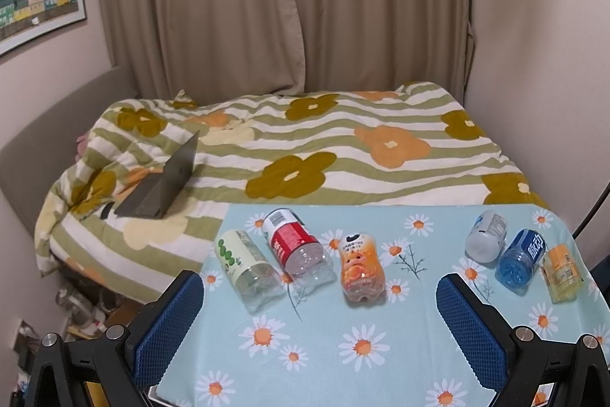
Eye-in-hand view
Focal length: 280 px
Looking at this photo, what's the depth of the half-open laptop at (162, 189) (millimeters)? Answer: Its depth is about 729 mm.
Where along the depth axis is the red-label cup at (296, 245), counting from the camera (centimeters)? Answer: About 37.5 cm.
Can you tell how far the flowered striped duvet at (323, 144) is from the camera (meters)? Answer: 0.982 m from the camera.
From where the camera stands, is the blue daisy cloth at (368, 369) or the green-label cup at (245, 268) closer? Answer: I'd say the blue daisy cloth.
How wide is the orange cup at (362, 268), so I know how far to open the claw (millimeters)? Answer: Just about 52 mm.
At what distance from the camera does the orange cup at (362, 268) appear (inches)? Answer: That's 13.5 in.
